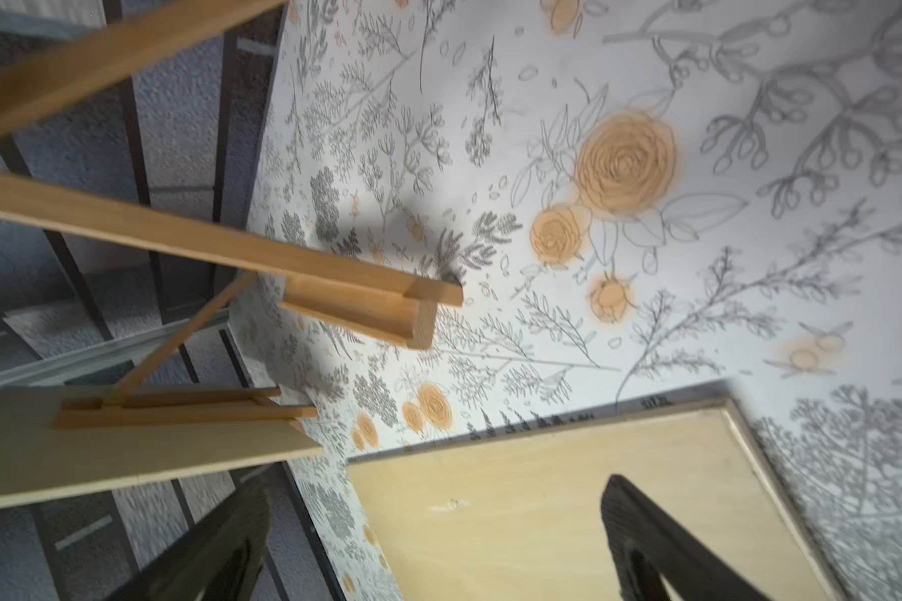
vertical aim offset for the board at column 486, row 518, gripper frame (cm; count down as positive): +18.0
the board at column 486, row 518 side-to-side offset (cm; positive means right): +4.2
the board at column 486, row 518 observed depth (cm): 27.3
